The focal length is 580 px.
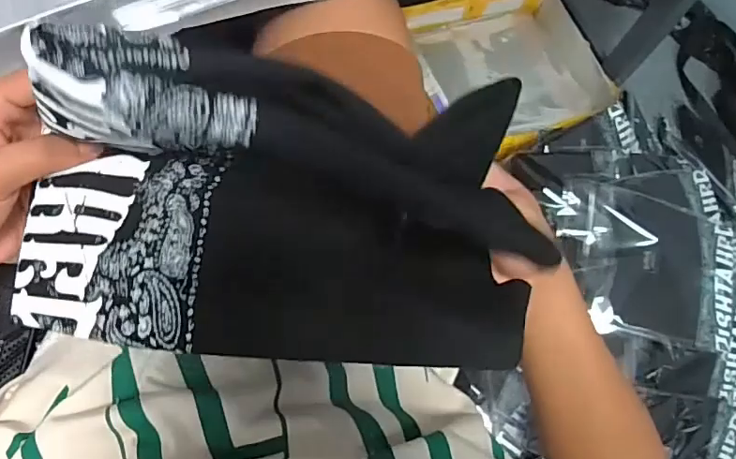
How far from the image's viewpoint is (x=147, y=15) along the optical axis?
391 millimetres

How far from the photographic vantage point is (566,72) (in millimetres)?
1288

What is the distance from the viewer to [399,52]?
552 mm

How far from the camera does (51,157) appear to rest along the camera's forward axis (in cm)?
25.7

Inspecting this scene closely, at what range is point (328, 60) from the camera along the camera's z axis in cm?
53.3

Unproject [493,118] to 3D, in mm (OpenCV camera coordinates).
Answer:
(67, -56, 289)

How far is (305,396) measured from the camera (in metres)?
0.30

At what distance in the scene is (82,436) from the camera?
26.1 cm

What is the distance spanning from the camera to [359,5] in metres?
0.53

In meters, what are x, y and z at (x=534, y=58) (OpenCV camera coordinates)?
(0.416, -0.387, 1.281)

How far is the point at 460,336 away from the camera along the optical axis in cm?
27.0
